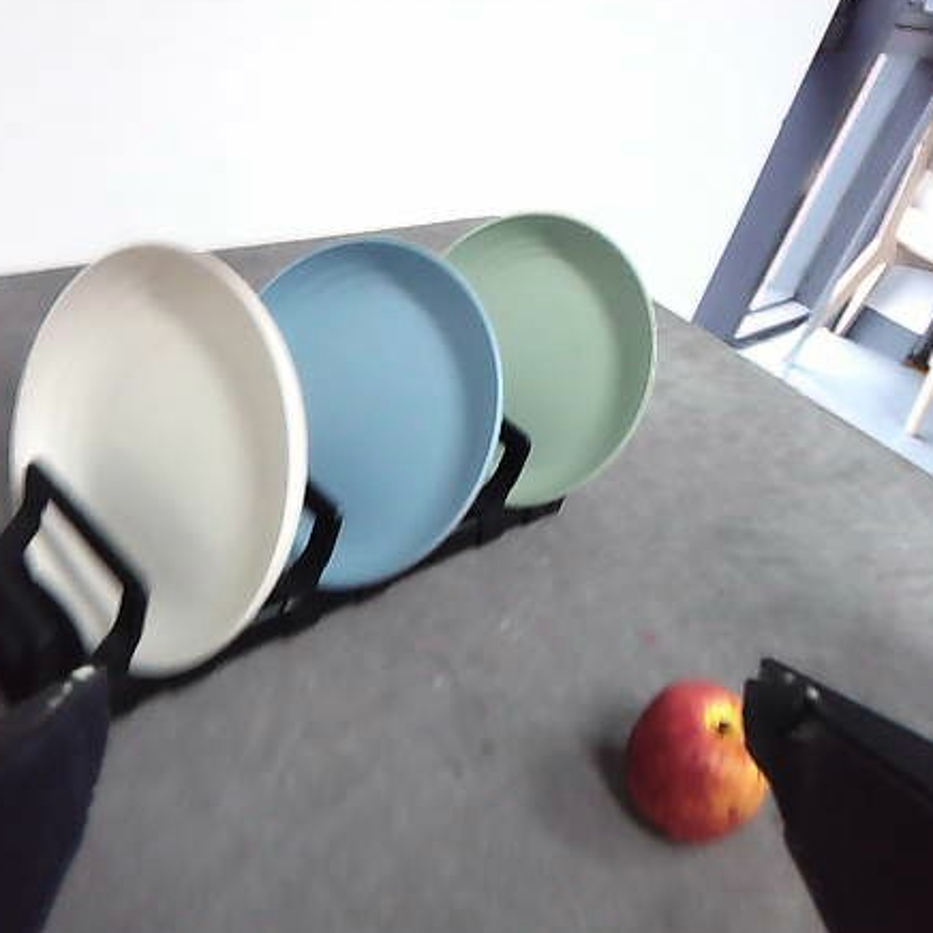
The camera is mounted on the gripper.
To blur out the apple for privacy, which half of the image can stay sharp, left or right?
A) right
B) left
B
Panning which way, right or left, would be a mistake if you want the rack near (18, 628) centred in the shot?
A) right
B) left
A
